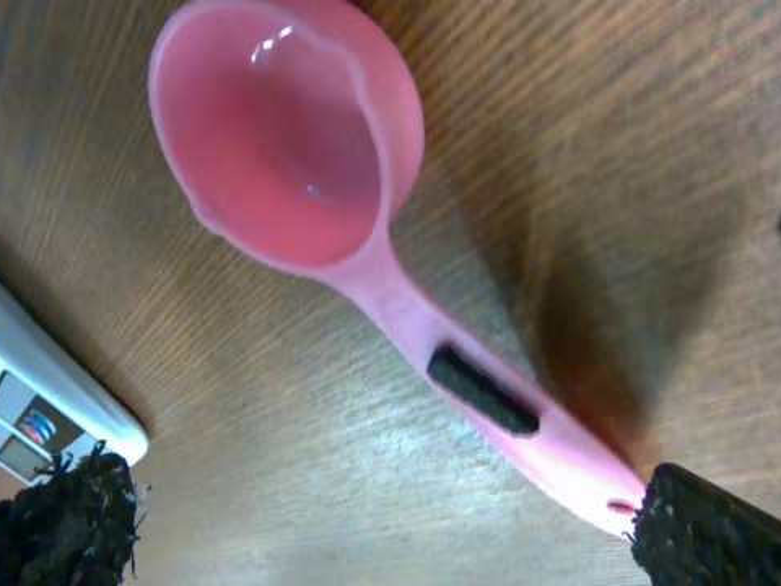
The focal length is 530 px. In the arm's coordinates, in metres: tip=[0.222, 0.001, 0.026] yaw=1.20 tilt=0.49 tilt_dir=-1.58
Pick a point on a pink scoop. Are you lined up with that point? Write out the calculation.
Pink scoop: pixel (285, 103)
Where the gripper would land: (451, 388)
Gap right in the picture ≈ -0.037 m
Gap up in the picture ≈ 0.056 m
Picture right, in the arm's axes = (cos(yaw), sin(yaw)) = (cos(1.20), sin(1.20)) = (0.362, 0.932)
Picture up, in the arm's axes = (-sin(yaw), cos(yaw)) = (-0.932, 0.362)
Move = gap right × picture right + gap up × picture up = -0.037 × (0.362, 0.932) + 0.056 × (-0.932, 0.362) = (-0.066, -0.014) m
New position = tip + move = (0.222, 0.001) + (-0.066, -0.014) = (0.156, -0.013) m
Length of the move = √((-0.066)² + (-0.014)²) = 0.067 m
Lined up (within 0.02 m)? 0.067 ≥ 0.02, so no
